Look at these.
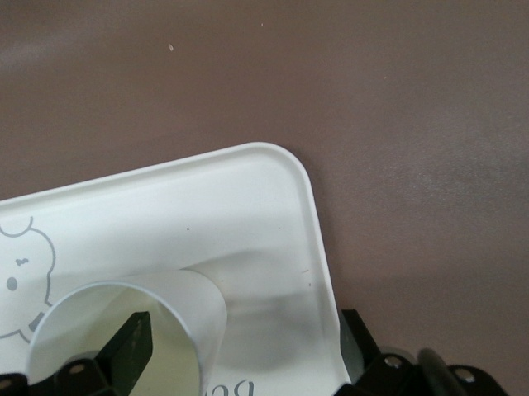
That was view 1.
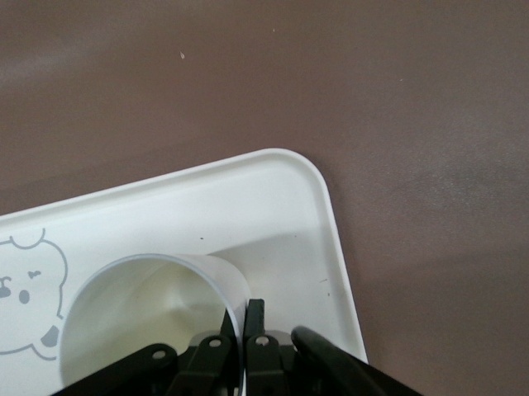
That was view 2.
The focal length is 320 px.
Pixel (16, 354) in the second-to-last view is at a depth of 23 centimetres.
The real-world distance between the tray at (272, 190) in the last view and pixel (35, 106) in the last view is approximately 19 centimetres.
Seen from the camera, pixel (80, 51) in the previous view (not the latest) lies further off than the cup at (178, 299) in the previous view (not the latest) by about 9 centimetres.
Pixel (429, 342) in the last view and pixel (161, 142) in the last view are 21 centimetres apart.
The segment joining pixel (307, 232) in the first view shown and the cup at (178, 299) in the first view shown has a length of 9 centimetres.
